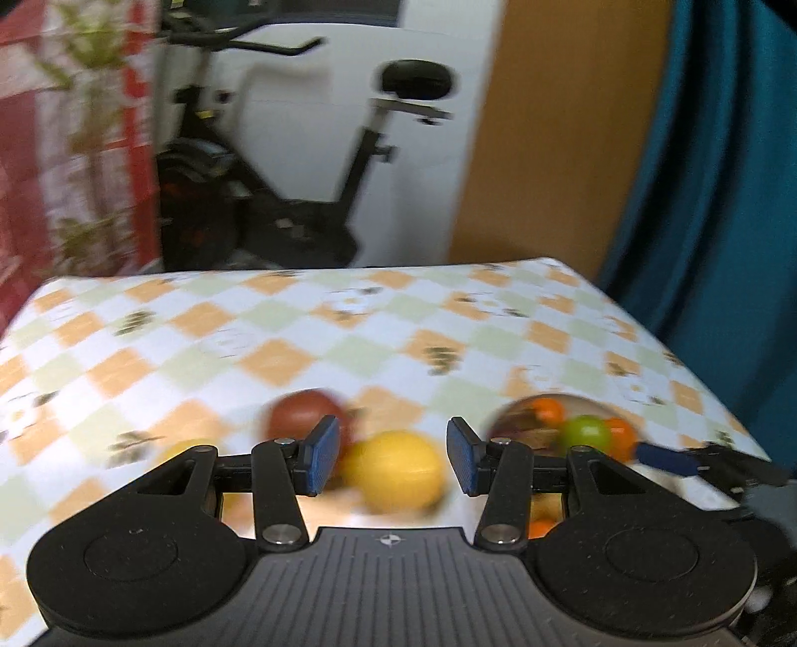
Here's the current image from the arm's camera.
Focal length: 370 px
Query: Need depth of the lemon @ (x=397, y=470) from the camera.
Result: About 19.5 cm.
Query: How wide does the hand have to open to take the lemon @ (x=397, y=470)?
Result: About 5.5 cm.
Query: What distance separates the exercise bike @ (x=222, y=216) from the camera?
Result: About 96.1 cm.
